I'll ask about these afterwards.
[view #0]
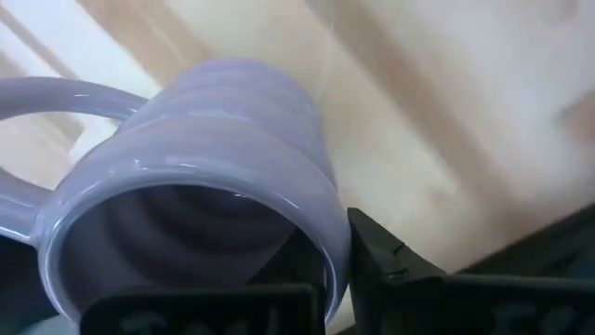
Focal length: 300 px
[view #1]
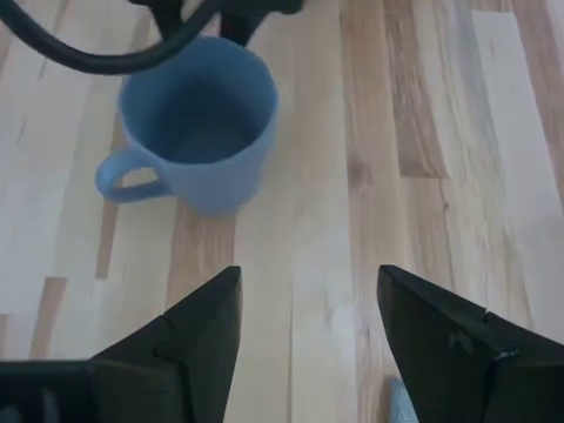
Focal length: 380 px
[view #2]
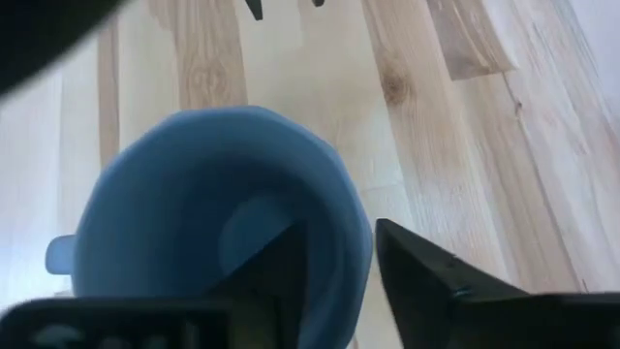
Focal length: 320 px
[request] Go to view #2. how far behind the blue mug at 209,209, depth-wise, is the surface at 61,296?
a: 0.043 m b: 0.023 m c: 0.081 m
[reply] a
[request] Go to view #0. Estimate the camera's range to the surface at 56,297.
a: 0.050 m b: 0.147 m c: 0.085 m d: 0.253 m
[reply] c
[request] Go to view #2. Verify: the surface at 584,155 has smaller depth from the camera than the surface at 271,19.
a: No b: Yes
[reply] b
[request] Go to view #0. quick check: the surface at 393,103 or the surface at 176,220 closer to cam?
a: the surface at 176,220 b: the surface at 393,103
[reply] a
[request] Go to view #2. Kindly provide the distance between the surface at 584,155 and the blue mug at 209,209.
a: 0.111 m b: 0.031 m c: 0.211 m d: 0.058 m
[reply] c
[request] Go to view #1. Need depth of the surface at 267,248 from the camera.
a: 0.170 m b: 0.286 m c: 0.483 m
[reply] b
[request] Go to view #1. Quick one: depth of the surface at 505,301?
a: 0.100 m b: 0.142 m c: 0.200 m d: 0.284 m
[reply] d
